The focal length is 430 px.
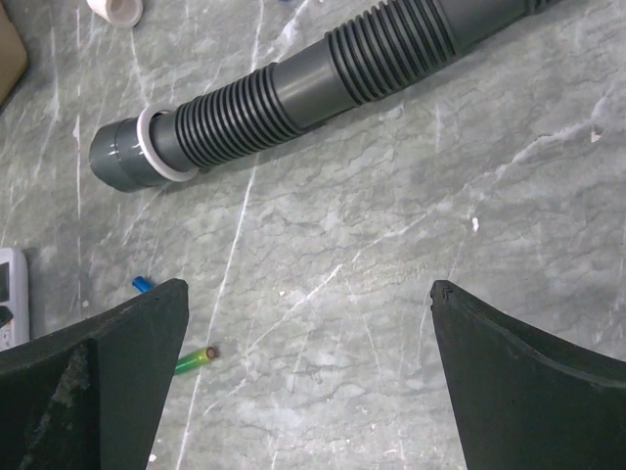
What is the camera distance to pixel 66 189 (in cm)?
40.2

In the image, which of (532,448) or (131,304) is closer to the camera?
(532,448)

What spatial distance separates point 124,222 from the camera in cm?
36.1

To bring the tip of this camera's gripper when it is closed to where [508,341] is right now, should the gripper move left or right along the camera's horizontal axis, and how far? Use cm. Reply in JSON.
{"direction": "right", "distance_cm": 4.2}

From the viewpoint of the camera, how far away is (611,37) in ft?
0.68

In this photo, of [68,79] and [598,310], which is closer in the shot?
[598,310]

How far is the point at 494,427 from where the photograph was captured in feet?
0.30

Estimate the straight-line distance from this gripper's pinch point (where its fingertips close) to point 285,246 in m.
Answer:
0.14

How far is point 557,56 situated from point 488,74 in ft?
0.11

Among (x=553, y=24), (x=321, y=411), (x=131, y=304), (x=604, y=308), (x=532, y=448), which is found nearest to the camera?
(x=532, y=448)

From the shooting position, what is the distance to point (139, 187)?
31.5 centimetres

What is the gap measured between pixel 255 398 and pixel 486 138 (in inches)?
8.61

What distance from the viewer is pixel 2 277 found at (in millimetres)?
401

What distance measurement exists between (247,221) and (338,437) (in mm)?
152

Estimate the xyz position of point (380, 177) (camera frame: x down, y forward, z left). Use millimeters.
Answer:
(-35, 259, -42)

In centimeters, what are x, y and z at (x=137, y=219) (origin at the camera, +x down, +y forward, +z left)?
(-1.3, 35.4, 14.5)

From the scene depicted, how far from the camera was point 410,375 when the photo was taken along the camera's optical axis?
0.790 ft

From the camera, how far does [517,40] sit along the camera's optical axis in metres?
0.23

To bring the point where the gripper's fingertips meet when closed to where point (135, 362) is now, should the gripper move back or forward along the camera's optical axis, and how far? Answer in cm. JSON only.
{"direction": "back", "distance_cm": 4.2}

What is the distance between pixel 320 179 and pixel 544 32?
0.493 feet

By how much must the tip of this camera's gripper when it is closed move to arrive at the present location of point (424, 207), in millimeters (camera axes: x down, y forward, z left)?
(-34, 95, -67)

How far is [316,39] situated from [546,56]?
0.472 feet

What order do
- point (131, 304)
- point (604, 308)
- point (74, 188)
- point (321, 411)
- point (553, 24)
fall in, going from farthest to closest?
point (74, 188)
point (321, 411)
point (553, 24)
point (604, 308)
point (131, 304)

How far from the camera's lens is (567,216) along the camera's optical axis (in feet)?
0.69

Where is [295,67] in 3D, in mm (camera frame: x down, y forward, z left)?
(-95, 240, 10)

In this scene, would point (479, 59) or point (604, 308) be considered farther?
point (479, 59)
